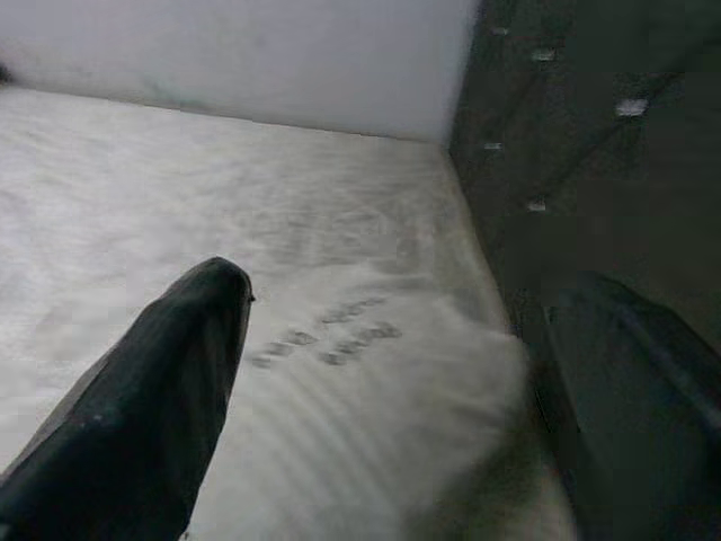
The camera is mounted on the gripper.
[request] So how far away from us is the pillow at pixel (372, 438) in this picture?
[reply] Approximately 33.2 cm.
[request] Given the point at (242, 506) and the point at (504, 510), return the one farther from the camera.
[reply] The point at (504, 510), it's more distant.
[request] How far from the pillow at pixel (372, 438) is the point at (159, 367)?
[reply] About 29.2 cm.
